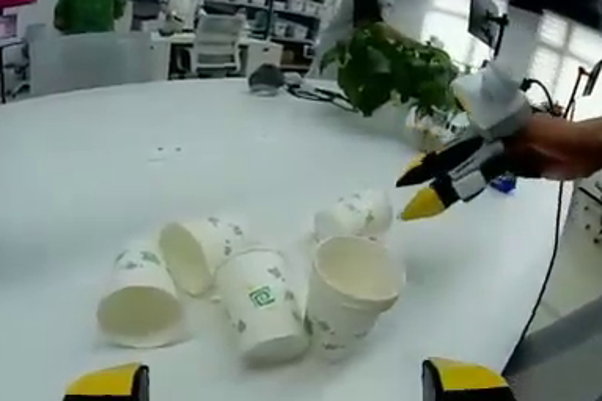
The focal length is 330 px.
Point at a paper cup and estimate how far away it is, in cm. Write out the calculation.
Pixel: (197, 247)
Endpoints: (200, 220), (210, 287)
Size in the image = sqrt((210 - 200)^2 + (287 - 220)^2) = 68 px
Physical size: about 6.4 cm
Distance from the camera = focal length * physical size / size in the image = 330 * 6.4 / 68 = 31.1 cm
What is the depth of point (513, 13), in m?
3.692
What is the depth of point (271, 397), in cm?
24.1
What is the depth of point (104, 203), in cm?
41.8
